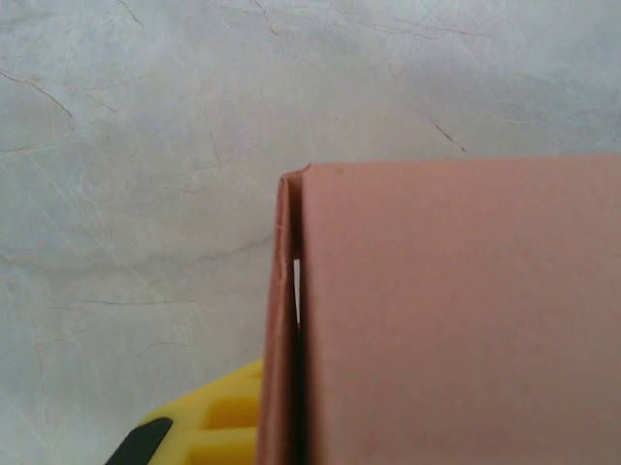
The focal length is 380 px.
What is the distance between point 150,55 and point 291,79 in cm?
6.5

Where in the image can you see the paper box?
[456,310]

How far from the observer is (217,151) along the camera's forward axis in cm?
16.1

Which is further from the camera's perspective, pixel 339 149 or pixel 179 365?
pixel 339 149

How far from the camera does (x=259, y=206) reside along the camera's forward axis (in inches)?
6.10

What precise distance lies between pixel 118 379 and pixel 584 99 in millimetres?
235

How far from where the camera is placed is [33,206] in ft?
0.490

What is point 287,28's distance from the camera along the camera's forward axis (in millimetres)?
180

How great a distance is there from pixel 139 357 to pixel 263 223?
67mm

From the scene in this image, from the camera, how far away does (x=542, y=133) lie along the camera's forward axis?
0.566 ft

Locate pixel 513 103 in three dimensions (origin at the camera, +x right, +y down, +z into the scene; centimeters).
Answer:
(9.7, -6.1, 17.6)

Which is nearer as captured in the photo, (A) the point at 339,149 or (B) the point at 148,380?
(B) the point at 148,380

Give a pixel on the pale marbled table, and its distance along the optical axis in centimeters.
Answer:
(146, 145), 15.9 centimeters

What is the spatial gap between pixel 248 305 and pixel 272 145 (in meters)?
0.068

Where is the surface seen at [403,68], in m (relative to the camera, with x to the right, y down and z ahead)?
(0.046, -0.078, 0.178)

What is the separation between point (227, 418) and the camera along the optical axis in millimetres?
68

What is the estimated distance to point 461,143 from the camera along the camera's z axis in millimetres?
168

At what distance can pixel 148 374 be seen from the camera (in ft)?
0.444

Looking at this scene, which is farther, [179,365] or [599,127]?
[599,127]
